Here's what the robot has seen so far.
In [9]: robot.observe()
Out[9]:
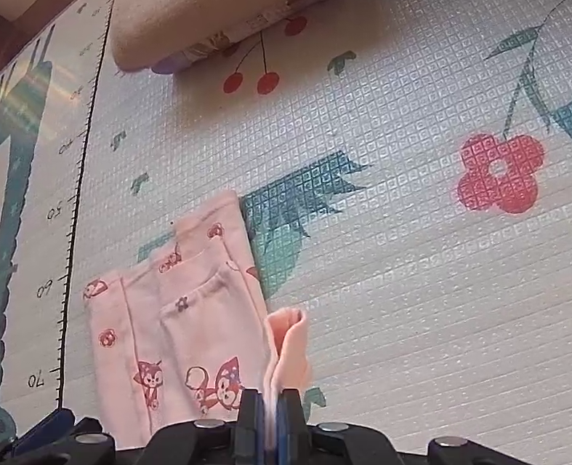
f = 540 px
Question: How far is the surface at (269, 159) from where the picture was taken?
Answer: It's roughly 42.2 centimeters from the lens.

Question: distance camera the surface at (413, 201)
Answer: 33.3 centimeters from the camera.

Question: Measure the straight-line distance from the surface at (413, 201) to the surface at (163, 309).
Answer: Roughly 19.7 centimeters.

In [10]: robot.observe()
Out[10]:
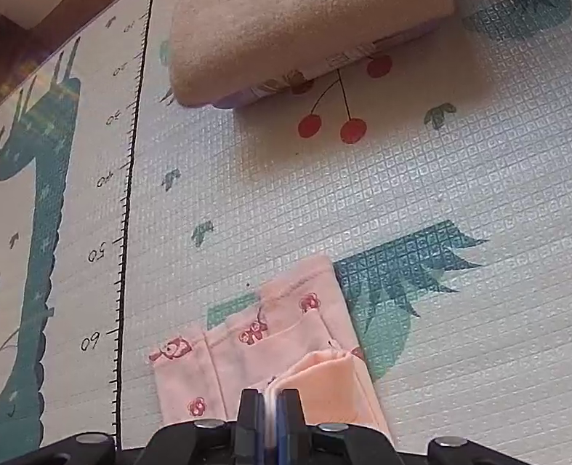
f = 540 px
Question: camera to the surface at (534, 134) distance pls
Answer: Approximately 33.5 centimeters.

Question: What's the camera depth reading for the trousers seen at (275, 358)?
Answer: The camera is 35.8 centimeters from the trousers seen at (275, 358).

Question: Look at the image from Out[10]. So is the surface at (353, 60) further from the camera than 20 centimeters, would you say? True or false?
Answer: true

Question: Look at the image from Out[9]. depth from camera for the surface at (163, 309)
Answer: About 39.5 centimeters from the camera.

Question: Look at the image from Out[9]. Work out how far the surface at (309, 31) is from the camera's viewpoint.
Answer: Depth: 46.2 centimeters.

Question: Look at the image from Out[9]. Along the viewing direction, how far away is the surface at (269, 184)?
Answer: 41.1 centimeters from the camera.

